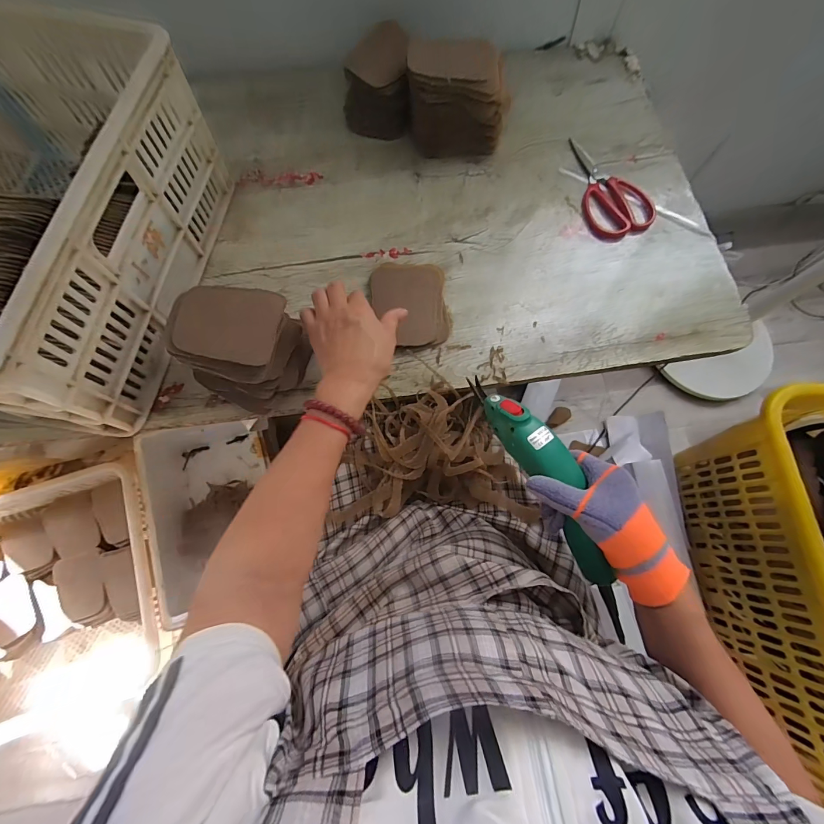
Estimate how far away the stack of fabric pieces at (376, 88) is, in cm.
57.3
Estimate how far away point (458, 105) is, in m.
0.526
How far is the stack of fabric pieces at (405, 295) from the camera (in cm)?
51.3
